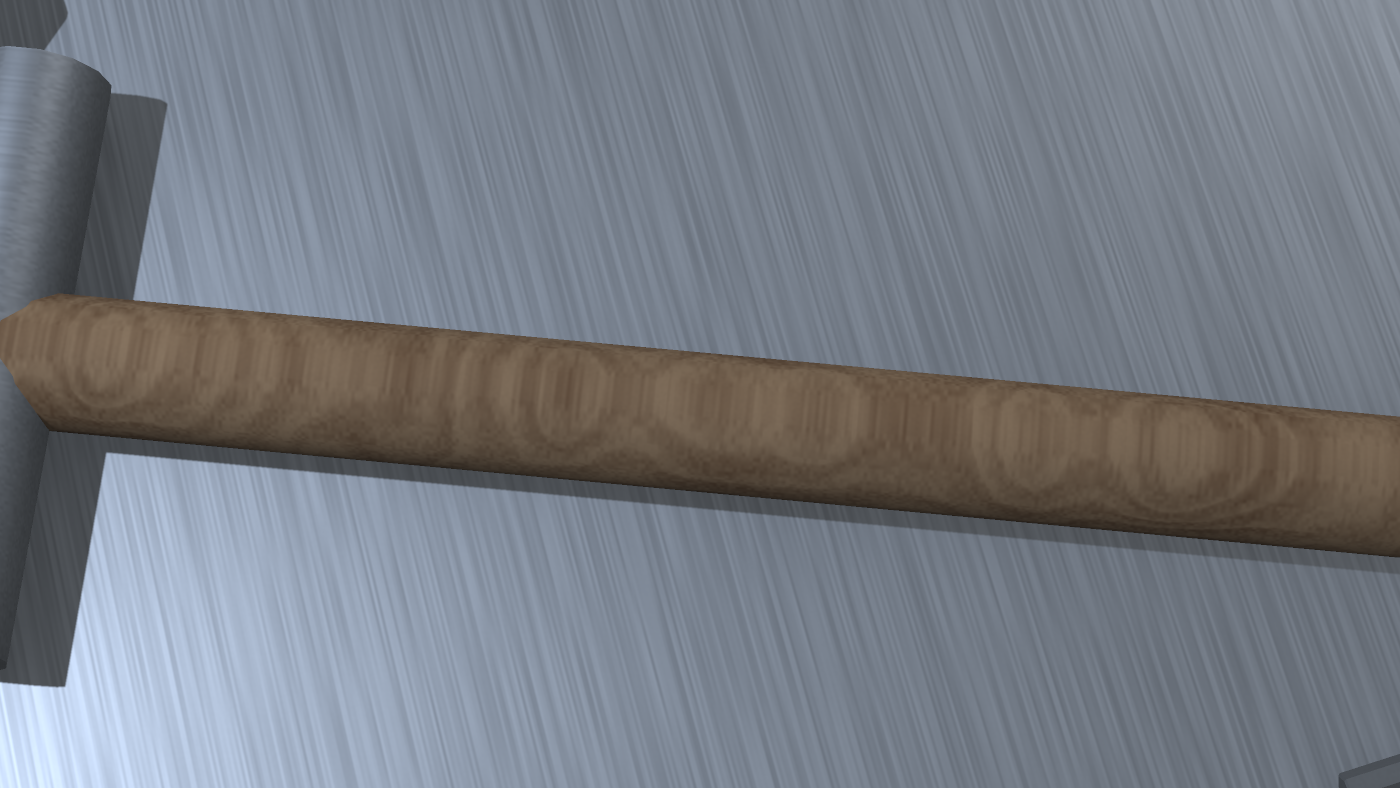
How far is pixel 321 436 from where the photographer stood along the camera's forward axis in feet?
1.582

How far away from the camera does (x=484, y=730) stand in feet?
1.591

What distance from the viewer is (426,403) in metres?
0.478

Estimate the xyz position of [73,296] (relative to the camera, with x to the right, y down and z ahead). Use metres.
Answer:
(-0.112, -0.017, 0.490)

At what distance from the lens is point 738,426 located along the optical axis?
0.476m

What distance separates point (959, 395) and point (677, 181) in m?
0.075

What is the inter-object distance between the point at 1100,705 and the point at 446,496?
0.123 meters

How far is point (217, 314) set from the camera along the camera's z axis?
1.598 feet

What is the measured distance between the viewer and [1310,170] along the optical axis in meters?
0.518

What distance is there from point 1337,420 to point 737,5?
0.461 ft

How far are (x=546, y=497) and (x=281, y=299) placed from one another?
0.063 metres

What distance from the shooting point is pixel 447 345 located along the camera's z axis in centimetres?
48.3

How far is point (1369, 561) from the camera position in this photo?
1.619ft

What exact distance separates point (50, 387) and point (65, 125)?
50 millimetres

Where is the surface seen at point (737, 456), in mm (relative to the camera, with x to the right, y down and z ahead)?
(7, 11, 477)

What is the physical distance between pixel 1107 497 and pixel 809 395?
0.055m

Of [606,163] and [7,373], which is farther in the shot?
[606,163]

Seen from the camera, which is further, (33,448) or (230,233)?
(230,233)

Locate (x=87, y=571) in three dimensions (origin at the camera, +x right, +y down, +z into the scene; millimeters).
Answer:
(-110, 32, 494)

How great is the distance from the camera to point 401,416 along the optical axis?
1.571 ft
